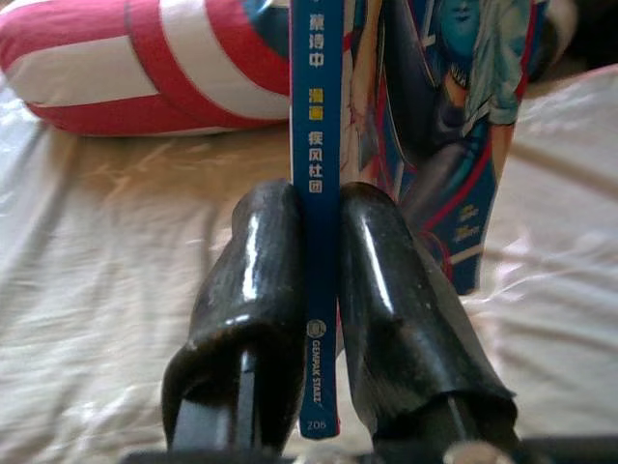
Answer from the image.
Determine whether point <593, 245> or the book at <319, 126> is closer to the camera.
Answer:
The book at <319, 126>
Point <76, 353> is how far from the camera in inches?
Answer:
16.2 inches
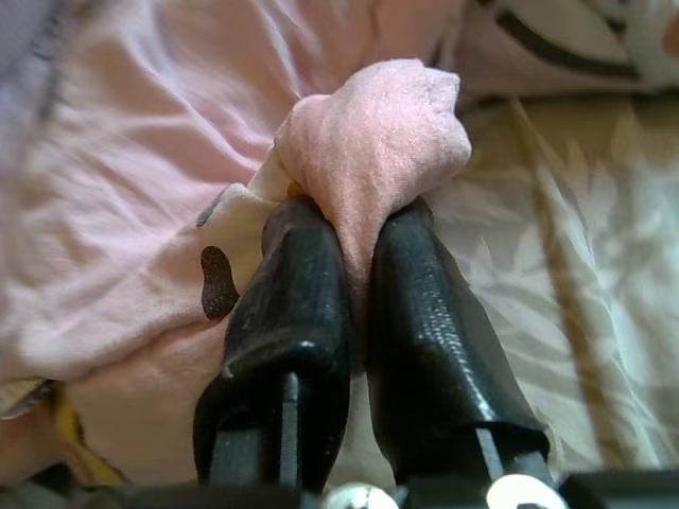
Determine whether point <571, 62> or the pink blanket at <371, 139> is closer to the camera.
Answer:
The pink blanket at <371, 139>
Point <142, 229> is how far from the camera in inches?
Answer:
7.0 inches
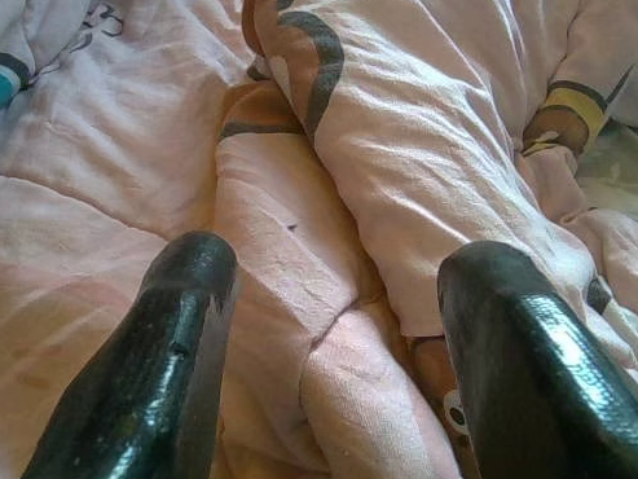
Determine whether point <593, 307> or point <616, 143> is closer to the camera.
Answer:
Point <593, 307>
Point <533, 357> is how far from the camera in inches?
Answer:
2.6 inches
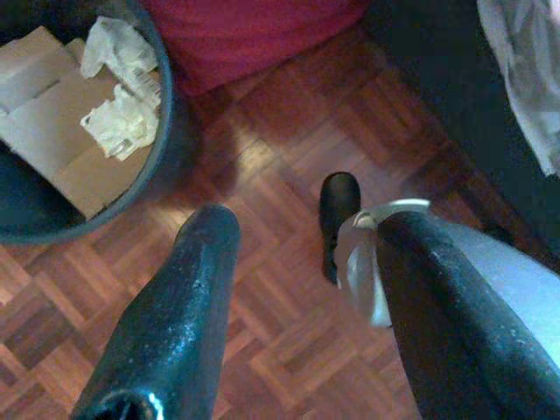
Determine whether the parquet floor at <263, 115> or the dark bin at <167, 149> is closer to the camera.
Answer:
The dark bin
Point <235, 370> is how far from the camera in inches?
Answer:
26.0 inches
